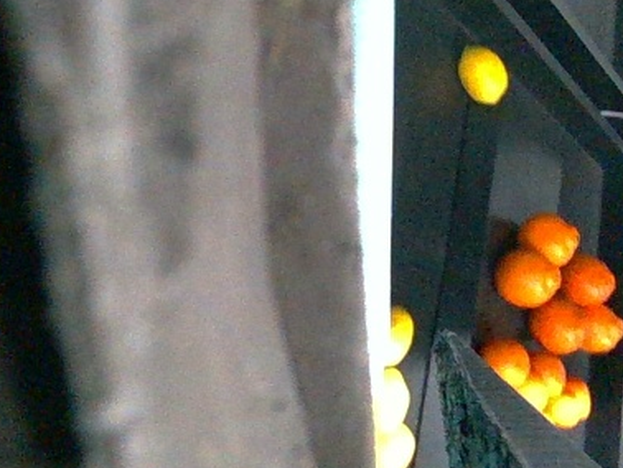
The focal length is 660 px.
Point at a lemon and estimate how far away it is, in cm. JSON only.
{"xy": [483, 74], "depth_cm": 90.9}
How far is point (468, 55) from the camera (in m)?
0.92
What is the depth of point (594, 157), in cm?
124.7
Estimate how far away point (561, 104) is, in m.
1.11
